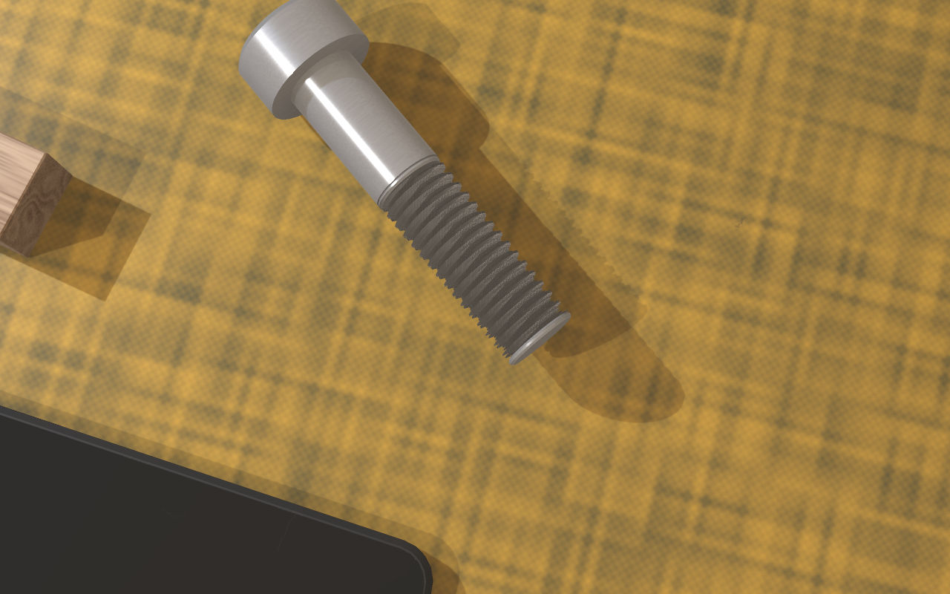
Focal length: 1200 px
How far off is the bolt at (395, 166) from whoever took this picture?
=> Approximately 11.5 in
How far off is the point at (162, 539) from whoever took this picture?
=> Approximately 11.5 in
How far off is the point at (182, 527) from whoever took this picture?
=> Approximately 11.5 in
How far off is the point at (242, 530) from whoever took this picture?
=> Approximately 11.5 in
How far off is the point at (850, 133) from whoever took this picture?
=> Approximately 12.6 in
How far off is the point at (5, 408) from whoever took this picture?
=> Approximately 11.8 in
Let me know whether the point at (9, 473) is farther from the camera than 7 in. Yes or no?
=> Yes
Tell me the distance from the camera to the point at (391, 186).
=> Approximately 11.5 in
